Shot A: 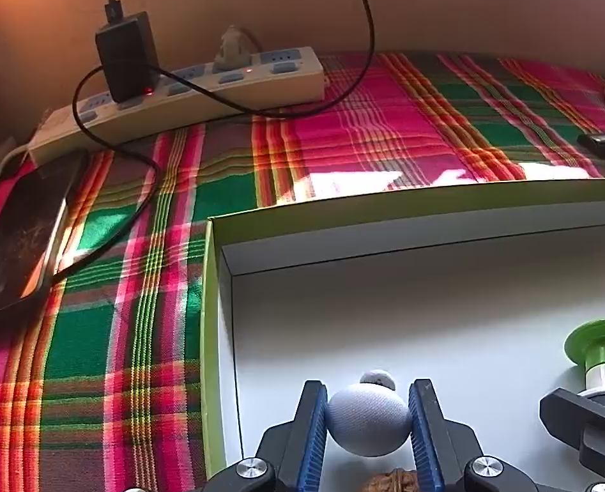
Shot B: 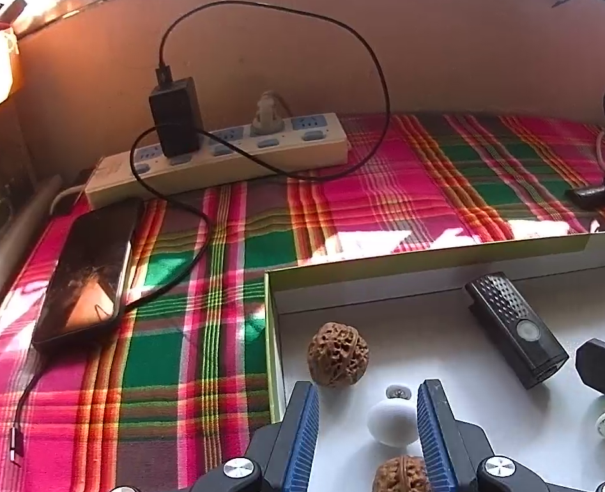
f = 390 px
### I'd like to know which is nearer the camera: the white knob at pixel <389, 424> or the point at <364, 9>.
white knob at pixel <389, 424>

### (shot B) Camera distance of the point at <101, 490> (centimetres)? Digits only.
15.3

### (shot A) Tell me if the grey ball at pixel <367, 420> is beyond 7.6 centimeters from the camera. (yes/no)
yes

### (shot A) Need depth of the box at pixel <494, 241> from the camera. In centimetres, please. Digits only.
17.1

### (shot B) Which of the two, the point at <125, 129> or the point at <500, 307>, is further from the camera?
point at <125, 129>

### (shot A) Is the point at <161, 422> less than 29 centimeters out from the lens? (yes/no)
yes

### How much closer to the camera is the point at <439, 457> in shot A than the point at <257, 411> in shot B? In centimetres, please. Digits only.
10.9

